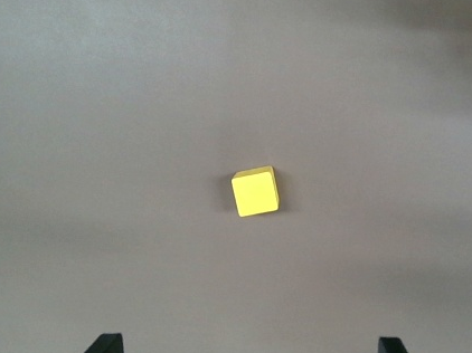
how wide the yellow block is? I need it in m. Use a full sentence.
A grasp on the yellow block requires a jaw opening of about 0.054 m.
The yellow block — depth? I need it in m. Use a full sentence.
The yellow block sits 0.526 m from the camera.
